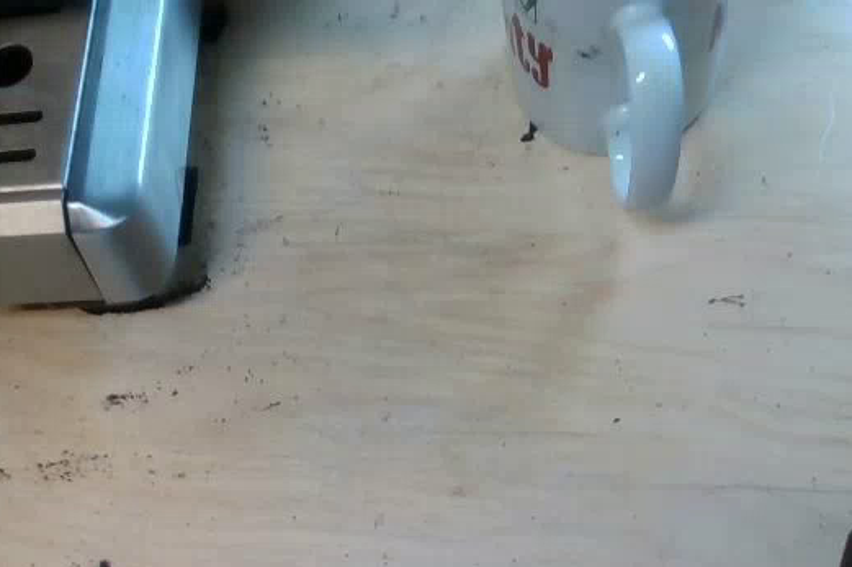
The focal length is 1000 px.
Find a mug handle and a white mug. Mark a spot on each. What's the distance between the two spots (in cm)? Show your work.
Mug handle: pixel (643, 126), depth ≈ 31.7 cm
White mug: pixel (614, 74), depth ≈ 34.7 cm
Difference in the image plane ≈ 2.7 cm
Depth difference = 34.7 - 31.7 = 3.0 cm
Total distance = sqrt(difference in the image plane^2 + depth difference^2) = sqrt(2.7^2 + 3.0^2) = 4.0 cm
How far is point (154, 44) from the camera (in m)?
0.38
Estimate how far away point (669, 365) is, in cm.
36.1
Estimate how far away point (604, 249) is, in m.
0.38
